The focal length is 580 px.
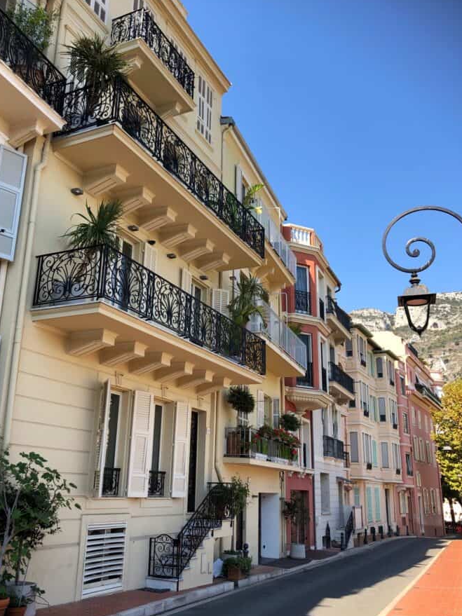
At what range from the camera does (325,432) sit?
97.3 feet

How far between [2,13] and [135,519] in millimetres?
9743

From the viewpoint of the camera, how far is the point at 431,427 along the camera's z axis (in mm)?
59486

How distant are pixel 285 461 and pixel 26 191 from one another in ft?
42.1

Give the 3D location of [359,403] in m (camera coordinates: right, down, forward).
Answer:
(8.43, 6.24, 38.33)

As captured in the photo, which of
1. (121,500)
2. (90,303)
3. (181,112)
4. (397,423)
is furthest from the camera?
(397,423)

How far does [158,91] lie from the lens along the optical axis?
14.1 metres

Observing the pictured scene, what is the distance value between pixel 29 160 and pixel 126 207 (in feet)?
8.50

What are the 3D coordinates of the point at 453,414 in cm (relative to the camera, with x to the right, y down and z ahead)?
(1563, 750, 4138)

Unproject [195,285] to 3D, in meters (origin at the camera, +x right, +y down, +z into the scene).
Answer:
(-1.00, -0.63, 16.21)

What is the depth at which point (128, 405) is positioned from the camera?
12.5 meters

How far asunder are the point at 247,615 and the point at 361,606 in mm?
2846

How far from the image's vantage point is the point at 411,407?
166ft

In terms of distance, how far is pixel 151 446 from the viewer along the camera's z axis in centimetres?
1267

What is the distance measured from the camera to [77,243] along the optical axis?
10518mm

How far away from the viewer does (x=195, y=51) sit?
56.1 feet

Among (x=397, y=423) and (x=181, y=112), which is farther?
(x=397, y=423)

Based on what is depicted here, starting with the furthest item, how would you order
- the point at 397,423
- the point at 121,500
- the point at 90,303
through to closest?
the point at 397,423 → the point at 121,500 → the point at 90,303

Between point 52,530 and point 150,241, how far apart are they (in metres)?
6.83

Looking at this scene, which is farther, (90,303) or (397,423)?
(397,423)

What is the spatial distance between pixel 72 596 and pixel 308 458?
17538 millimetres

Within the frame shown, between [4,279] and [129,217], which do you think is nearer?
[4,279]

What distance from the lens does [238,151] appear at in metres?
20.2
